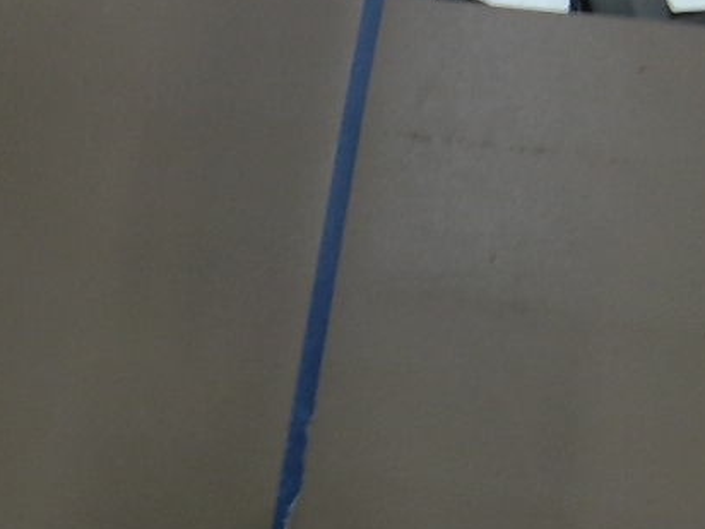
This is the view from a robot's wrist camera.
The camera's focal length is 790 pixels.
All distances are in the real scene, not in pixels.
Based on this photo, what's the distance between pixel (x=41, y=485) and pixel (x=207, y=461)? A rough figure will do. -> 3 inches
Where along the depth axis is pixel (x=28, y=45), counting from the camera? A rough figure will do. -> 16 inches
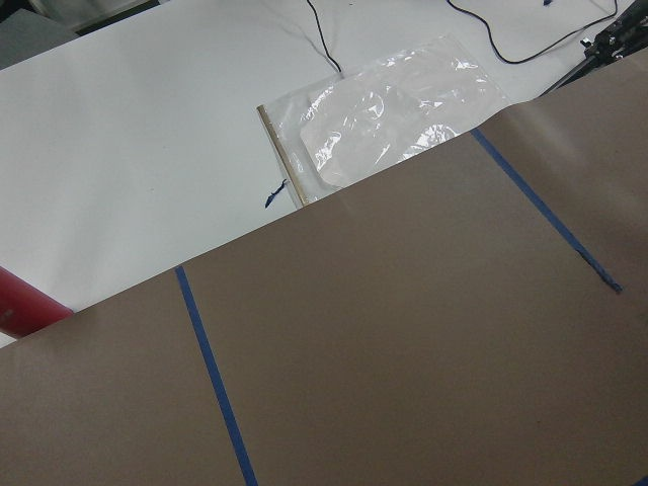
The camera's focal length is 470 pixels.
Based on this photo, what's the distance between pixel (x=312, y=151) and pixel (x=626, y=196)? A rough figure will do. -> 17 inches
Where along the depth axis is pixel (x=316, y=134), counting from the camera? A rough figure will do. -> 30 inches
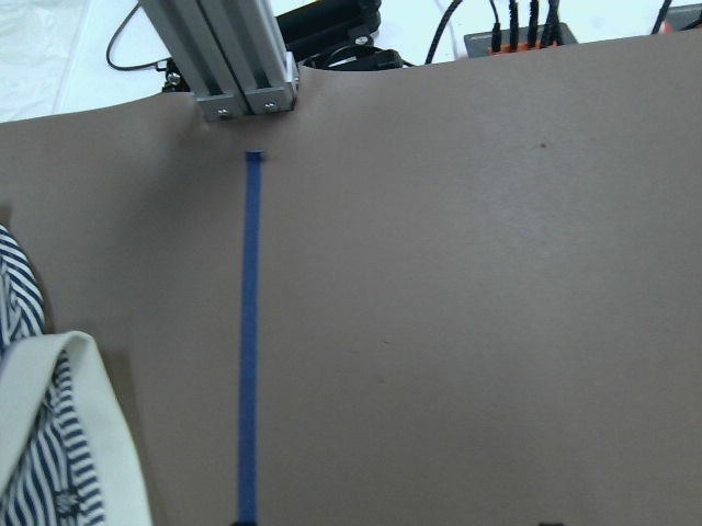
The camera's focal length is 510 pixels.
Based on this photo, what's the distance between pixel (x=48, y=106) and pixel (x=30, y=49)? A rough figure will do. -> 4 inches
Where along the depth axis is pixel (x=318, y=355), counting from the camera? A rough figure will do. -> 11 inches
